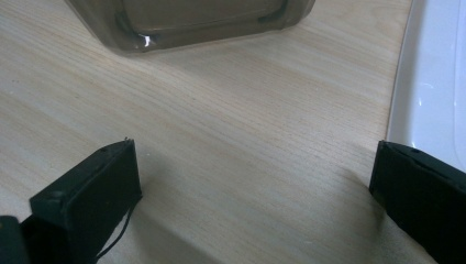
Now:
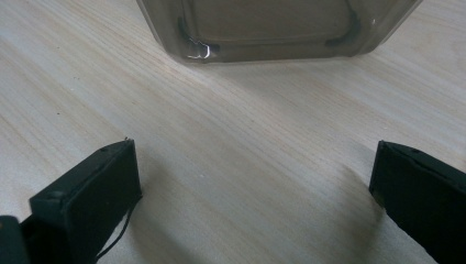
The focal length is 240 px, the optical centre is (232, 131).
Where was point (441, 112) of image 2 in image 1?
[364, 69]
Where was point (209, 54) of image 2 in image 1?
[149, 43]
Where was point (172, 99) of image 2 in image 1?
[115, 89]
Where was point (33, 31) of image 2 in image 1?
out of view
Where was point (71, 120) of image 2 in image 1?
[14, 121]
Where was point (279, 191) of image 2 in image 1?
[223, 158]
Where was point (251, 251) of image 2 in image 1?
[199, 215]
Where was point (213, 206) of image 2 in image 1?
[161, 180]
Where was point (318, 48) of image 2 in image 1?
[251, 26]
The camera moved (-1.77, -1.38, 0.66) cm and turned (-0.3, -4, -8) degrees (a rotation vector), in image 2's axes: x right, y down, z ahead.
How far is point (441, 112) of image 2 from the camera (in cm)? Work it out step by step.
Same point in image 1: (364, 69)
Lens distortion: small
With the camera's turn undone = (364, 69) rotated by (0.3, 4, 8) degrees = (395, 86)
Parallax in x = 395 - 441 = -46 px
Pixels from centre = 395 - 232 = 163 px
Depth = (focal length * move right - pixels from centre * move ahead) / parallax = (240 * (-1.77) - 163 * 0.66) / (-46) = (-424.8 - 107.58) / (-46) = -532.38 / (-46) = 11.6 cm
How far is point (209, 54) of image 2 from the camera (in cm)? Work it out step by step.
Same point in image 1: (149, 43)
Lens distortion: small
With the camera's turn undone = (149, 43) rotated by (0.3, 4, 8) degrees = (180, 34)
Parallax in x = 180 - 209 = -29 px
Pixels from centre = 180 - 232 = -52 px
Depth = (focal length * move right - pixels from centre * move ahead) / parallax = (240 * (-1.77) - (-52) * 0.66) / (-29) = (-424.8 - (-34.32)) / (-29) = -390.48 / (-29) = 13.5 cm
